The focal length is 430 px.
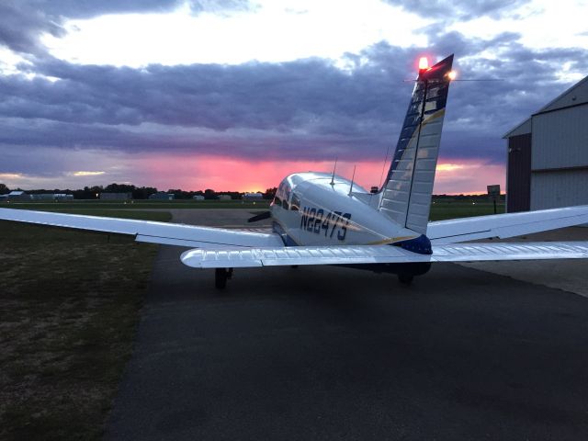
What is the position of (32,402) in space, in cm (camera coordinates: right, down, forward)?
(-257, 179, 422)

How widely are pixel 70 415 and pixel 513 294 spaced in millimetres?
8379

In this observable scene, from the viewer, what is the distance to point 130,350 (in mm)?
5711

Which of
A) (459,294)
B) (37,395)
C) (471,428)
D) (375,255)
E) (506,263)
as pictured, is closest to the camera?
(471,428)

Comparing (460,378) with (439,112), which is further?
(439,112)

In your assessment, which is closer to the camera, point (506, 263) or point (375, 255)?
point (375, 255)

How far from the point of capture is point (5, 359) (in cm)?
537

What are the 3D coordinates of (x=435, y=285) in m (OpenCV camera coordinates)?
(3.32, 1.52, 10.12)

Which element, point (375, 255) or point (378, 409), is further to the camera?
point (375, 255)

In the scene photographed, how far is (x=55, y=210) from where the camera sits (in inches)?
1823

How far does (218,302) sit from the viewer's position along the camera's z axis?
855cm

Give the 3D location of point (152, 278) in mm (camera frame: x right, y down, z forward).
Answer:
(-3661, 1505, 11086)

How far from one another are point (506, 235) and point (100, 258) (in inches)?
490

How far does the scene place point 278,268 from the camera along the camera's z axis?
1274 centimetres

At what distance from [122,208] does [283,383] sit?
59.2 metres

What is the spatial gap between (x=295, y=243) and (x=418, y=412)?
23.4 ft

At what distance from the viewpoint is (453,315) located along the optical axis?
7.44 meters

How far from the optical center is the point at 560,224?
1136cm

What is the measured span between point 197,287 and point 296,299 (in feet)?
8.68

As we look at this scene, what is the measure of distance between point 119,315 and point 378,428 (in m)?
5.32

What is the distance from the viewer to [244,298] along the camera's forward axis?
896 cm

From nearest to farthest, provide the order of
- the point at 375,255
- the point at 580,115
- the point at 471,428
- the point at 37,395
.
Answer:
the point at 471,428, the point at 37,395, the point at 375,255, the point at 580,115

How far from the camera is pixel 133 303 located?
330 inches
